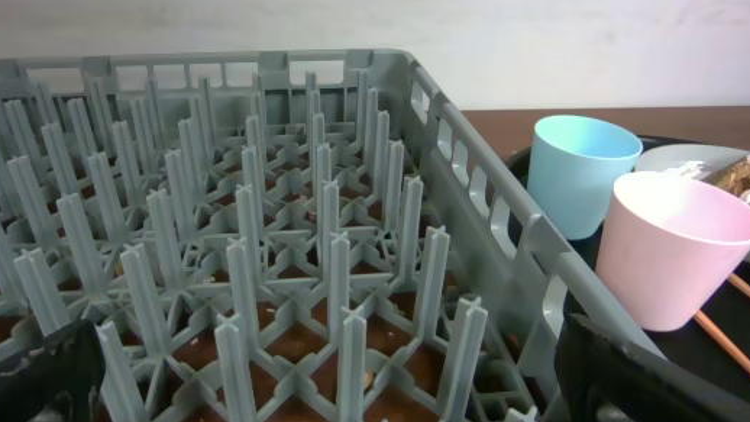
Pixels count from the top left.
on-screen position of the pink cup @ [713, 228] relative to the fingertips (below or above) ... above
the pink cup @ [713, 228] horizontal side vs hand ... right
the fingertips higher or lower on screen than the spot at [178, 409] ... higher
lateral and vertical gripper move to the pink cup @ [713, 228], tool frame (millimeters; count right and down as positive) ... (+238, +86)
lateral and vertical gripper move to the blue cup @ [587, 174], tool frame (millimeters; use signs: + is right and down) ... (+188, +80)
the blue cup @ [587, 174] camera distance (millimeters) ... 347
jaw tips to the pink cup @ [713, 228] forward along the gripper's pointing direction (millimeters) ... 177
